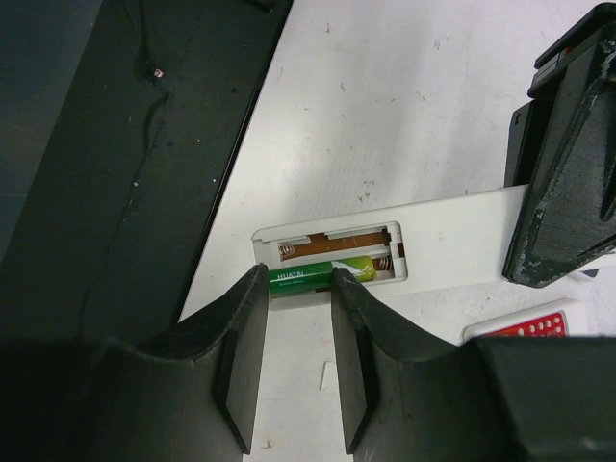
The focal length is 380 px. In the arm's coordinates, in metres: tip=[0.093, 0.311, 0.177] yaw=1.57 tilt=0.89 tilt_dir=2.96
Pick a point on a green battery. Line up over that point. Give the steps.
Green battery: pixel (317, 277)
Spot straight below the gripper: (297, 276)
Error right in the picture ~ 0.008 m
Error up in the picture ~ 0.000 m
Picture right, in the arm's axes = (cos(yaw), sin(yaw)) = (cos(1.57), sin(1.57)) = (0.001, 1.000)
Picture up, in the arm's axes = (-sin(yaw), cos(yaw)) = (-1.000, 0.001)
Move = error right * picture right + error up * picture up = 0.008 * (0.001, 1.000) + 0.000 * (-1.000, 0.001) = (0.000, 0.008) m
New position = tip + move = (0.093, 0.311) + (0.000, 0.008) = (0.093, 0.319) m
Distance to move = sqrt(0.000**2 + 0.008**2) = 0.008 m
Already lined up (within 0.02 m)? 0.008 < 0.02, so yes
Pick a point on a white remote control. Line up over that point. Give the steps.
White remote control: pixel (452, 240)
Spot straight below the gripper: (297, 276)
Error right in the picture ~ 0.056 m
Error up in the picture ~ 0.015 m
Picture right, in the arm's axes = (cos(yaw), sin(yaw)) = (cos(1.57), sin(1.57)) = (0.001, 1.000)
Picture up, in the arm's axes = (-sin(yaw), cos(yaw)) = (-1.000, 0.001)
Move = error right * picture right + error up * picture up = 0.056 * (0.001, 1.000) + 0.015 * (-1.000, 0.001) = (-0.015, 0.056) m
New position = tip + move = (0.093, 0.311) + (-0.015, 0.056) = (0.078, 0.367) m
Distance to move = sqrt((-0.015)**2 + 0.056**2) = 0.058 m
Already lined up (within 0.02 m)? 0.058 >= 0.02, so no
